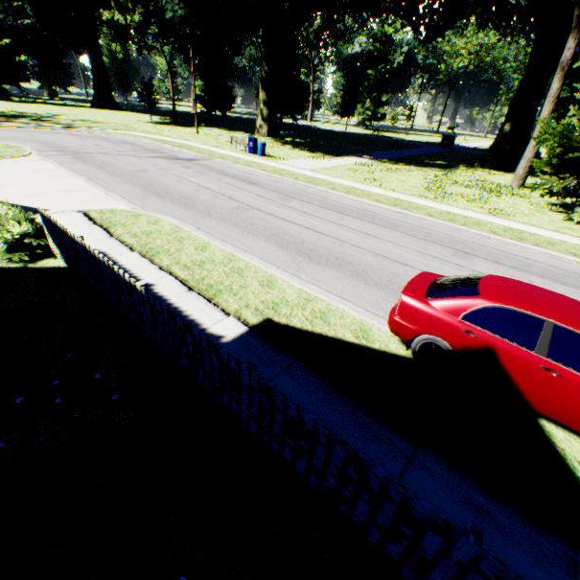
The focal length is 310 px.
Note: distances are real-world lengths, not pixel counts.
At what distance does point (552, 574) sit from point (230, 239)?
372 inches

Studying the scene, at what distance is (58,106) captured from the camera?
4938 cm

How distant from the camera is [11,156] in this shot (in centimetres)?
1682

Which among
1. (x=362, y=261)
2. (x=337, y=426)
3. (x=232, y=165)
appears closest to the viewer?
(x=337, y=426)

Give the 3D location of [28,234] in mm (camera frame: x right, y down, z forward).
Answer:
(-6643, -1417, 7920)

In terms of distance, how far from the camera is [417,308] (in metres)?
5.25

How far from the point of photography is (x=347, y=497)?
10.4 ft

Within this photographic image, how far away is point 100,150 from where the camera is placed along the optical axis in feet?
68.3

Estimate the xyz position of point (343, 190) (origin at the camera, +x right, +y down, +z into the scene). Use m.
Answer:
(2.94, -5.44, 16.60)

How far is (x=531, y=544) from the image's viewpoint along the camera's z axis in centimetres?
333

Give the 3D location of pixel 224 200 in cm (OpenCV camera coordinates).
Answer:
(-285, -391, 1346)

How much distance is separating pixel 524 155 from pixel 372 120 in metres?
52.1

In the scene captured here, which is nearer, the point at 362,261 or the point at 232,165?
the point at 362,261

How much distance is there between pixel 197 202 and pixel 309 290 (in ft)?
25.7

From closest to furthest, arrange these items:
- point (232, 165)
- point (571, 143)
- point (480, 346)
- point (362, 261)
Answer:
point (480, 346), point (362, 261), point (571, 143), point (232, 165)

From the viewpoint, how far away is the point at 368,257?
9.61m

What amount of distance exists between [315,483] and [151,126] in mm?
43401

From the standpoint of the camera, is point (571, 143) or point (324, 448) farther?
point (571, 143)

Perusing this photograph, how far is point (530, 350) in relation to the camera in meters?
4.41

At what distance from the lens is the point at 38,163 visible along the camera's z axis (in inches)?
642

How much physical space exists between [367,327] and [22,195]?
1377 cm

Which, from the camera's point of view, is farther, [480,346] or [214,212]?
[214,212]

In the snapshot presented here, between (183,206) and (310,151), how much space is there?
67.5ft
